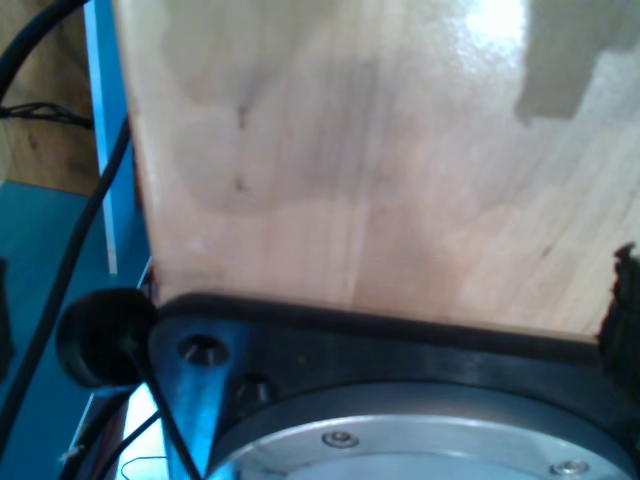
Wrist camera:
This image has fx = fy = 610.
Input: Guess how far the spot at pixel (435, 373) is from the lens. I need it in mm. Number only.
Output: 138
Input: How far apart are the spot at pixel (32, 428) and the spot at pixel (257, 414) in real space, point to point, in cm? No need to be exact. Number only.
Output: 92
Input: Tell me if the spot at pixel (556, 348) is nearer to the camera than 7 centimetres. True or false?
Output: false
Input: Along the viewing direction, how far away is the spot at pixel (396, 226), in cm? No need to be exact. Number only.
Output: 12
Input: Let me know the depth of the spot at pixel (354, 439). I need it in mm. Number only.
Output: 140
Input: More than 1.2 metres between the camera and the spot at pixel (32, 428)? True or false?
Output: false
